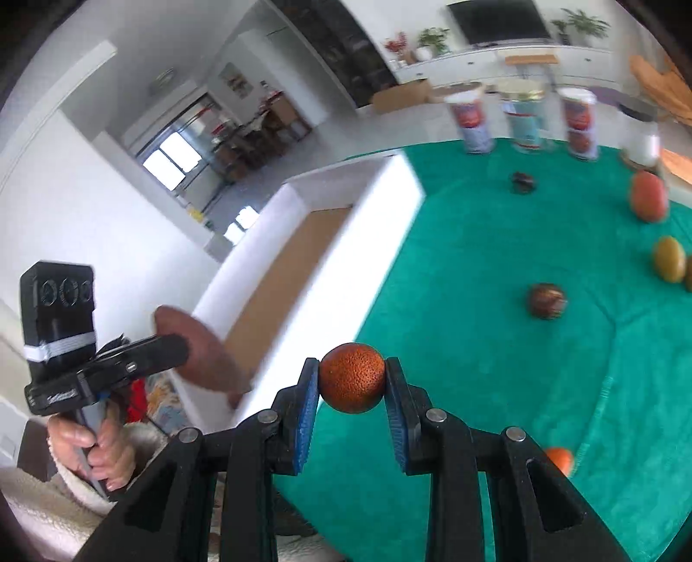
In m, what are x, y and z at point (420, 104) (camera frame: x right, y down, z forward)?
(0.685, -1.880, 2.027)

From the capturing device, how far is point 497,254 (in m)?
0.279

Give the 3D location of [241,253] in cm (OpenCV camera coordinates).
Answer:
(-22.1, -8.9, 50.5)

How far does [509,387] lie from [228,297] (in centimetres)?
49.9

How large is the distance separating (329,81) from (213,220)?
3031 mm

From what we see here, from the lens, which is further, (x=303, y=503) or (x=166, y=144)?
(x=166, y=144)

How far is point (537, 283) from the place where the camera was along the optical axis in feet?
0.763

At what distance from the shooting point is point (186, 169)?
3900 millimetres

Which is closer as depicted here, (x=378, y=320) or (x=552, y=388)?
(x=552, y=388)

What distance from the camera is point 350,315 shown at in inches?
13.53

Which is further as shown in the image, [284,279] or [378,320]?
[284,279]

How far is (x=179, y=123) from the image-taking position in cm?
339.6

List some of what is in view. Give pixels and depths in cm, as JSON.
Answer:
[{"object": "sweet potato", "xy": [203, 349], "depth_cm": 13.0}, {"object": "small dark orange fruit", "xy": [350, 377], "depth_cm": 10.0}]

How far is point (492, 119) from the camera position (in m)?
1.350

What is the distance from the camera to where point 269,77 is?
2.939 m

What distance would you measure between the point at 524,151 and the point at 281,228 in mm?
516

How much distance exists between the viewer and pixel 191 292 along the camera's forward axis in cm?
184.8

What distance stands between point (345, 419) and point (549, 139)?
1.759 ft
